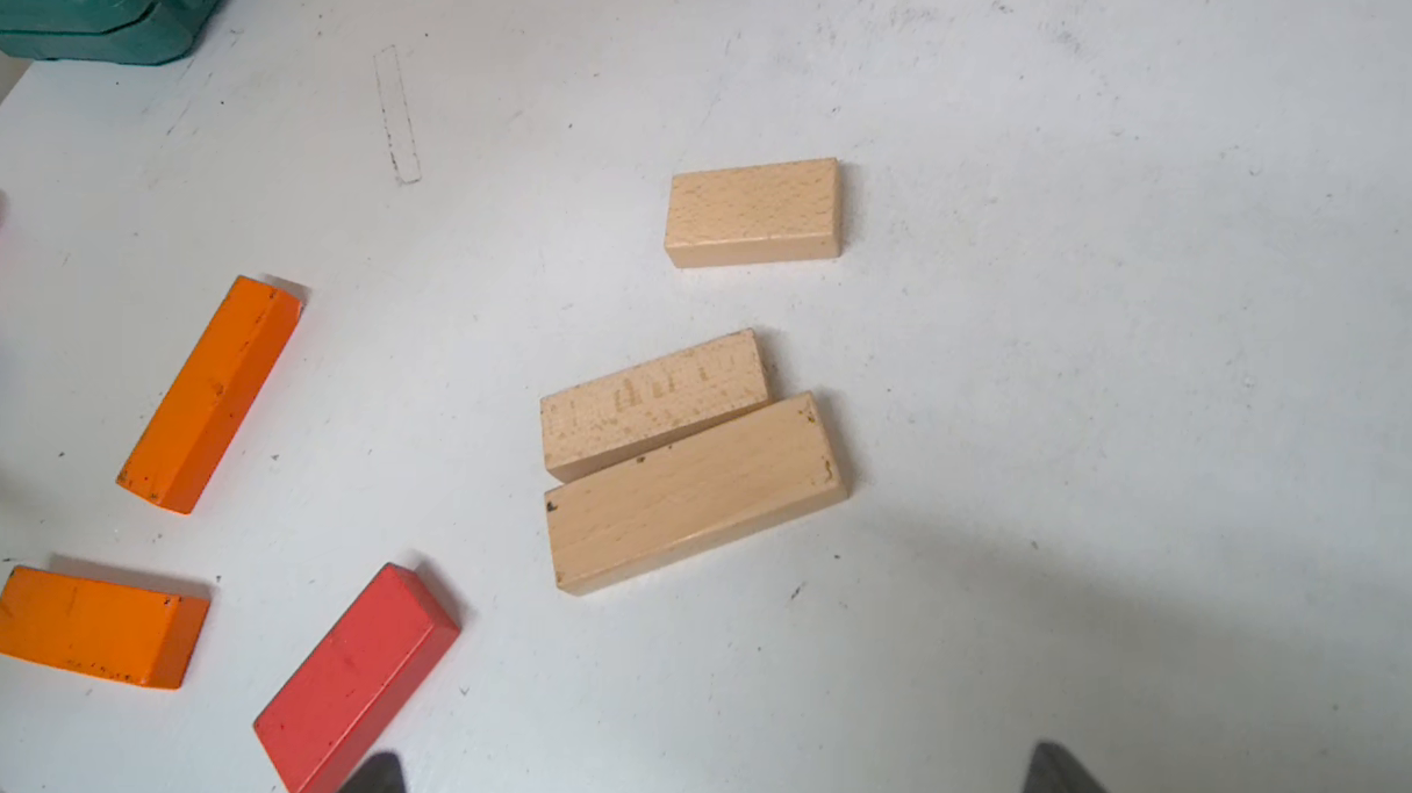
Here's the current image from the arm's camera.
- length the beige block seen at (x=742, y=477) please
(Unit: inches) Roughly is fine. Just the number.
= 4
- Which lies at a shorter distance from the camera: the beige block seen at (x=742, y=477) or the short beige plank seen at (x=758, y=211)?
= beige block
- Length of the straight line joining the short beige plank seen at (x=758, y=211) and the beige block seen at (x=742, y=477)? (Unit: inches) Roughly is fine. Just the number.
= 4
